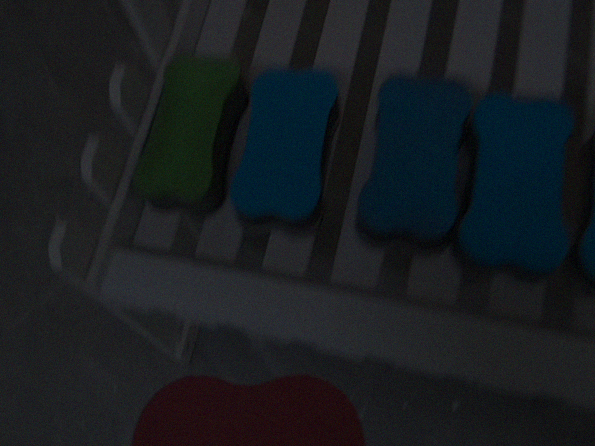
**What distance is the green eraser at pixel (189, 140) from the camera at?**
9.8 inches

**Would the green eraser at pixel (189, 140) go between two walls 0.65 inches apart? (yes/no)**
no

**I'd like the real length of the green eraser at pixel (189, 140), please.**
2.8 inches

